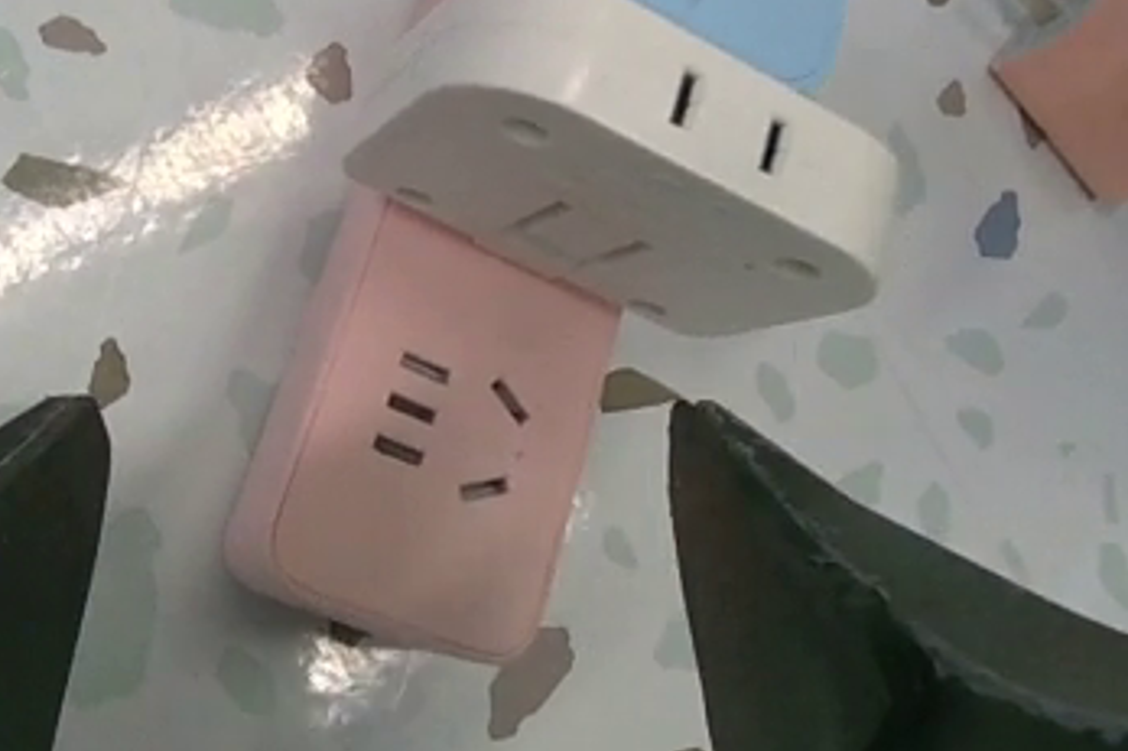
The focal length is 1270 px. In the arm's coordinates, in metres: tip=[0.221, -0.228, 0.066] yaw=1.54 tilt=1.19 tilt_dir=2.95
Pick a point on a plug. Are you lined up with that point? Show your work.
Plug: pixel (1123, 76)
Spot straight below the gripper: (309, 455)
Offset right in the image ≈ 0.182 m
Offset up in the image ≈ 0.092 m
Image right, in the arm's axes = (cos(yaw), sin(yaw)) = (cos(1.54), sin(1.54)) = (0.031, 1.000)
Image up, in the arm's axes = (-sin(yaw), cos(yaw)) = (-1.000, 0.031)
Move = offset right · image right + offset up · image up = 0.182 · (0.031, 1.000) + 0.092 · (-1.000, 0.031) = (-0.086, 0.185) m
Goal = tip + move = (0.221, -0.228) + (-0.086, 0.185) = (0.135, -0.043) m
Length of the move = √((-0.086)² + 0.185²) = 0.204 m
Lined up (within 0.02 m)? 0.204 ≥ 0.02, so no
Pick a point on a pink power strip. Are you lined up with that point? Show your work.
Pink power strip: pixel (407, 499)
Spot straight below the gripper: (309, 455)
Offset right in the image ≈ 0.015 m
Offset up in the image ≈ -0.006 m
Image right, in the arm's axes = (cos(yaw), sin(yaw)) = (cos(1.54), sin(1.54)) = (0.031, 1.000)
Image up, in the arm's axes = (-sin(yaw), cos(yaw)) = (-1.000, 0.031)
Move = offset right · image right + offset up · image up = 0.015 · (0.031, 1.000) + (-0.006) · (-1.000, 0.031) = (0.006, 0.015) m
Goal = tip + move = (0.221, -0.228) + (0.006, 0.015) = (0.227, -0.213) m
Length of the move = √(0.006² + 0.015²) = 0.016 m
Lined up (within 0.02 m)? 0.016 < 0.02, so yes
